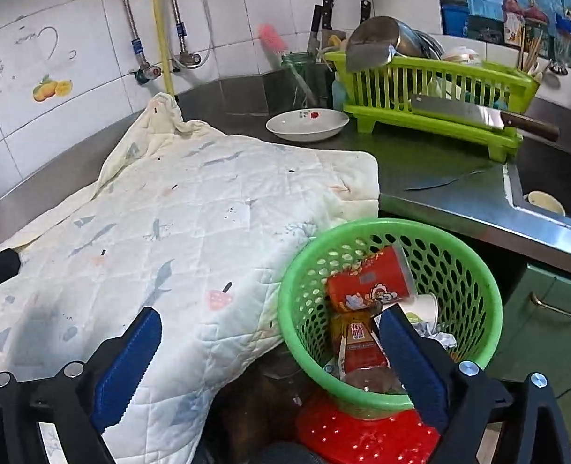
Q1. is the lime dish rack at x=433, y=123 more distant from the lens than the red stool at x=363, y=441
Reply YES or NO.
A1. YES.

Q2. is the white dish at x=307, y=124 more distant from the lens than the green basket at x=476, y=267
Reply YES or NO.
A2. YES.

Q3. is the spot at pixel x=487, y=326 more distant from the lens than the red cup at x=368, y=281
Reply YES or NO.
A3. NO.

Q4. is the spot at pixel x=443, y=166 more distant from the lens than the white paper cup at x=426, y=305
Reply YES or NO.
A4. YES.

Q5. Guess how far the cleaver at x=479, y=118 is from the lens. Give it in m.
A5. 0.403 m.

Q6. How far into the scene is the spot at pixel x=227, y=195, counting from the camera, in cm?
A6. 43.3 cm.

